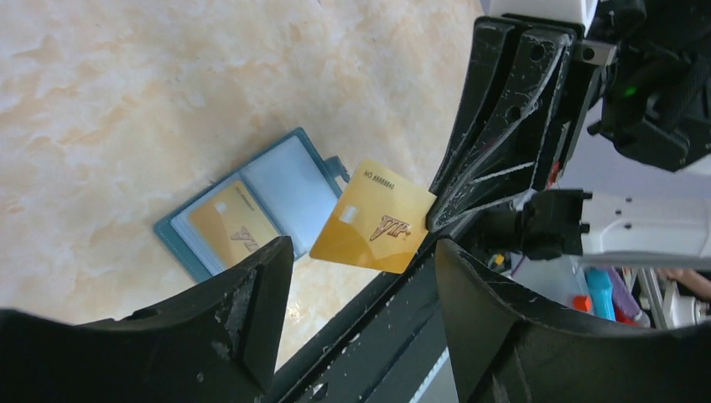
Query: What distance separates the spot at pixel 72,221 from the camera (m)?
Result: 0.245
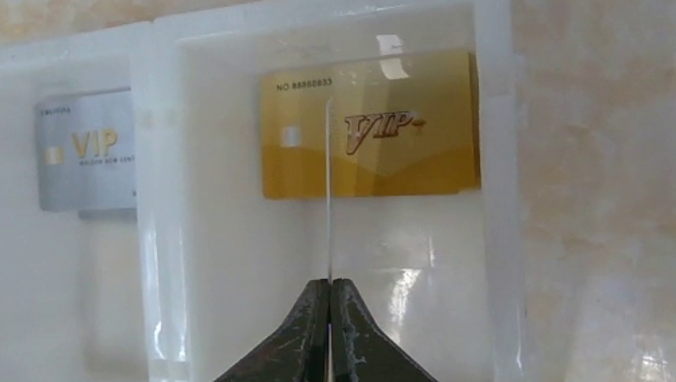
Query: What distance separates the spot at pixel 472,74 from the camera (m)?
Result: 0.218
